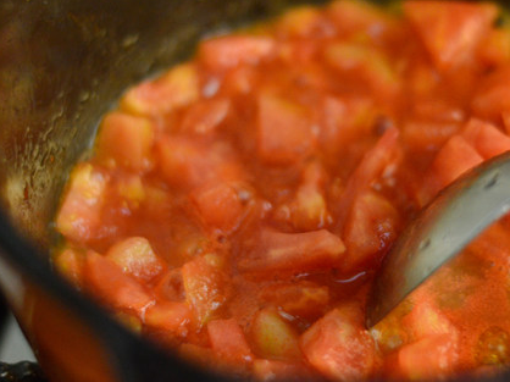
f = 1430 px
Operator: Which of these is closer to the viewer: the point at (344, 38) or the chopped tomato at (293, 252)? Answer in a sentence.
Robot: Between the point at (344, 38) and the chopped tomato at (293, 252), the one closer to the camera is the chopped tomato at (293, 252).
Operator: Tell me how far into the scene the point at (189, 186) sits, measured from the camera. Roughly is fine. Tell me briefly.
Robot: The depth of the point at (189, 186) is 368mm.
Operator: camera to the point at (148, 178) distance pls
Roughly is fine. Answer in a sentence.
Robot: The point at (148, 178) has a depth from the camera of 372mm.
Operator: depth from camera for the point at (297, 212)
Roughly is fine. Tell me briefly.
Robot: The point at (297, 212) appears at a camera distance of 354mm.
